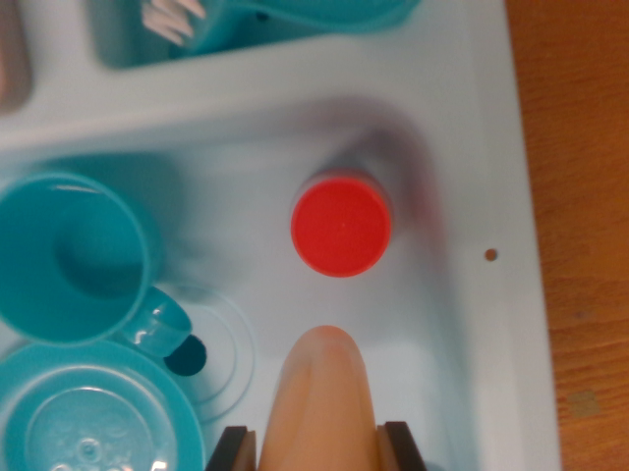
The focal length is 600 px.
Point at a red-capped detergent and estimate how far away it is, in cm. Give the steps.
Pixel: (340, 228)
Edge pixels: (290, 223), (390, 223)
Size in pixels = 390 − 290 = 100 px
Actual size ≈ 3.0 cm
Distance = focal length × actual size ÷ size in pixels = 600 × 3.0 ÷ 100 = 18.0 cm
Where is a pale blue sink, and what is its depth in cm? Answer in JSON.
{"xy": [246, 157], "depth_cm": 23.3}
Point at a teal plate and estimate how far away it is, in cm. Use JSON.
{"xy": [92, 416], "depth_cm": 24.5}
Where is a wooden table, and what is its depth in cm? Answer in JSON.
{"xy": [580, 146], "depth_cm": 26.8}
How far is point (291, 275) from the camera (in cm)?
24.0
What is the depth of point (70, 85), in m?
0.171
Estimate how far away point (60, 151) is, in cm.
19.1
